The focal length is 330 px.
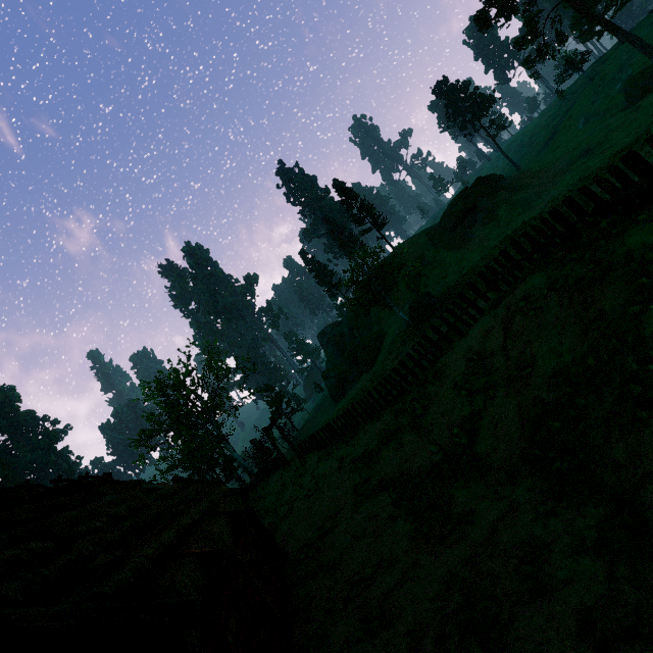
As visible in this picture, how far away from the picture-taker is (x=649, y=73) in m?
36.2

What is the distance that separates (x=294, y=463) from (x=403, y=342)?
17.0m

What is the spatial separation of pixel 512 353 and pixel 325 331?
195 ft

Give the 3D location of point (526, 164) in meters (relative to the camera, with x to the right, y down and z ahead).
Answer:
(38.21, -30.82, 62.22)

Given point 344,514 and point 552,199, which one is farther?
point 552,199

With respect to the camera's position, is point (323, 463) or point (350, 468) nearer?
point (350, 468)

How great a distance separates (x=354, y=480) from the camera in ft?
50.7

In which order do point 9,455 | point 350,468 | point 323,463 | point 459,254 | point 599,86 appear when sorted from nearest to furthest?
point 350,468 → point 323,463 → point 459,254 → point 599,86 → point 9,455

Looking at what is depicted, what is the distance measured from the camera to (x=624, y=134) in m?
31.2

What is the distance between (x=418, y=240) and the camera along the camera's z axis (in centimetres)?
4881

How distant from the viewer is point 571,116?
185 ft

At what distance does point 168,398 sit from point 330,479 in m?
23.1

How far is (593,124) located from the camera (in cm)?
4625

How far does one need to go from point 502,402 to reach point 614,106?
2268 inches

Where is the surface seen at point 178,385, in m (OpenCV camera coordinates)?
(-15.09, 5.96, 33.19)

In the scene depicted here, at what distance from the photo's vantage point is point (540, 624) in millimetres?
4410

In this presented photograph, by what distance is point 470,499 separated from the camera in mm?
8078

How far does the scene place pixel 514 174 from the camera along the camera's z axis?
43.8 m

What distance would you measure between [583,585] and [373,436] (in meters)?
12.1

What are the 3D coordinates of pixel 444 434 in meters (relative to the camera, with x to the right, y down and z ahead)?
(4.13, 3.77, 11.44)

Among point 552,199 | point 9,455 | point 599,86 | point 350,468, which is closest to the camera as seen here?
point 350,468

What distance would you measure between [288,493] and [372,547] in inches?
543

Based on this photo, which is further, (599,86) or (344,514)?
(599,86)
